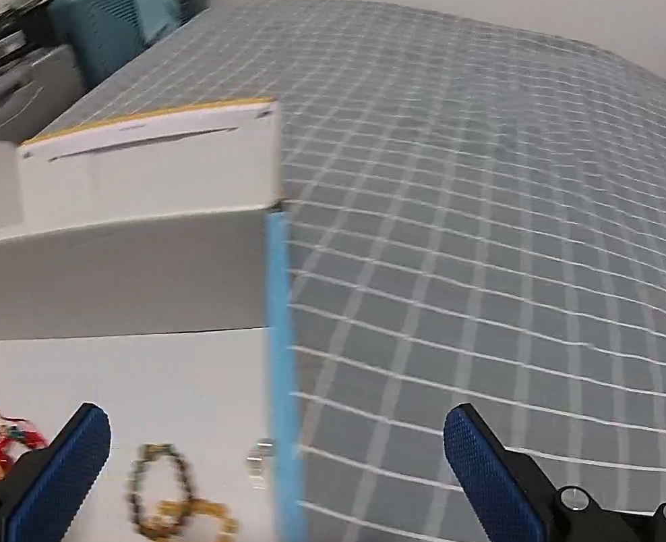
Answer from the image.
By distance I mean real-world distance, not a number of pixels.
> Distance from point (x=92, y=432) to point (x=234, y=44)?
96.7 centimetres.
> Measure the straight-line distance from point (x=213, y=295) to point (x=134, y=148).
26.0 centimetres.
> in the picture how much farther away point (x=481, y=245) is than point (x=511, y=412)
13.3 centimetres.
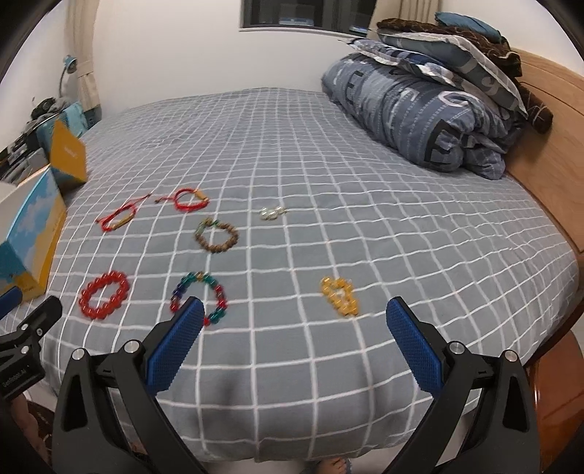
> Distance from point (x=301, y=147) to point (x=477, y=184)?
51.2 centimetres.
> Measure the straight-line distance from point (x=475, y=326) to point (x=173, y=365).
28.6 centimetres.
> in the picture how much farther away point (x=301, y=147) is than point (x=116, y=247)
31.3 centimetres.
